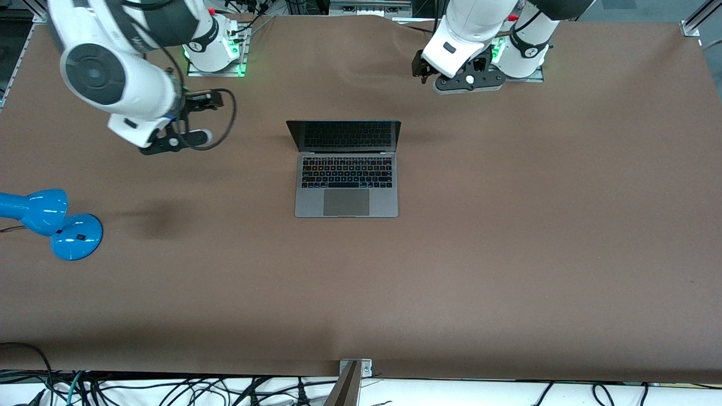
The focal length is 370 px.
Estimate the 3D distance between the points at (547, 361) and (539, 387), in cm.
7.0
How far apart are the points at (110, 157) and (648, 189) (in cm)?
166.7
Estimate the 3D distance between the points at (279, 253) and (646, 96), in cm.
130.2
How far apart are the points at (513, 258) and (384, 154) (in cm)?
48.6
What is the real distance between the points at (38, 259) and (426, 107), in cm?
124.4
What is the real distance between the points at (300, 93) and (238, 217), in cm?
46.0
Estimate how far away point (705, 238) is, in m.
1.068
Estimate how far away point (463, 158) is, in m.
1.160
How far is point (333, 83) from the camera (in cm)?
123.0
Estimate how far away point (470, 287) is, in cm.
102.6
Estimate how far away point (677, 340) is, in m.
0.988
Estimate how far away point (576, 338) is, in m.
0.984
